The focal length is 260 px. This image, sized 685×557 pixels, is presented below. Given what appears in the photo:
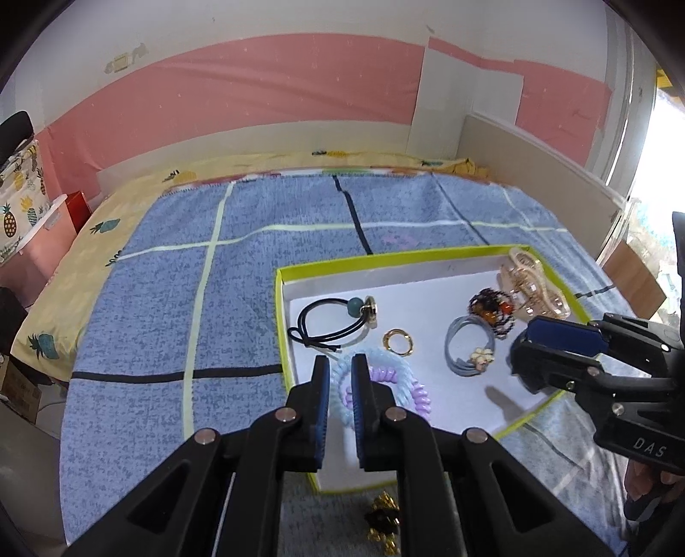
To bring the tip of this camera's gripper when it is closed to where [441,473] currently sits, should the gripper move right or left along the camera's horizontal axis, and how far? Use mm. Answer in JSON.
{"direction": "right", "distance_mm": 26}

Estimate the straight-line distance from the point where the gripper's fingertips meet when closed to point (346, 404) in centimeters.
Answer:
3.6

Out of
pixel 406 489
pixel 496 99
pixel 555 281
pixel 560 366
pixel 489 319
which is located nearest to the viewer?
pixel 406 489

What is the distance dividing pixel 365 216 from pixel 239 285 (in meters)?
0.17

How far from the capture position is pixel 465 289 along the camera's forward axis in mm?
228

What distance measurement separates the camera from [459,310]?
0.688 ft

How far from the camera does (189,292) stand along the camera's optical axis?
0.675 ft

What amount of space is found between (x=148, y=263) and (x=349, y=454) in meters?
0.26

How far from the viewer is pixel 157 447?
0.12 m

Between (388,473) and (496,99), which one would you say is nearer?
(388,473)

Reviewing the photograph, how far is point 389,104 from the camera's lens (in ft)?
3.35

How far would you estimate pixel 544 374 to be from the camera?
0.13 meters

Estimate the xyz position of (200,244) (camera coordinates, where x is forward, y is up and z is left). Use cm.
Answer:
(25.1, 5.3, 14.8)

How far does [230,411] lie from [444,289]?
0.651ft

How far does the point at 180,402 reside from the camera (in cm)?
13.9

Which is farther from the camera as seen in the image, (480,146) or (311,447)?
(480,146)

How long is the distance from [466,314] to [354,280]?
101mm

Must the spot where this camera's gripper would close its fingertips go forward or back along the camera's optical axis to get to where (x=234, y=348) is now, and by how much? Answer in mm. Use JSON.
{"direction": "forward", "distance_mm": 42}

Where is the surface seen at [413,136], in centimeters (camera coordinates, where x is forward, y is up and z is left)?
(115.4, 82.0, -38.9)

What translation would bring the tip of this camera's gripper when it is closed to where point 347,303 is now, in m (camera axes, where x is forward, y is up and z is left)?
(0.068, 0.028, -0.007)

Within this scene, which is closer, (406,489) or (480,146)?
(406,489)

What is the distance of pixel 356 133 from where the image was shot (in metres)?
1.12

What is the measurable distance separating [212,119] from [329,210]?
1.11 metres

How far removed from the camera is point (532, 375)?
0.15 m

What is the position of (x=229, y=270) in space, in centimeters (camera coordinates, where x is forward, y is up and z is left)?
(22.6, 2.2, 10.0)

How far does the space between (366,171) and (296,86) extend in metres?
0.90

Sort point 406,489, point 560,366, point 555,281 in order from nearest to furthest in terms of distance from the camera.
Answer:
point 406,489
point 560,366
point 555,281
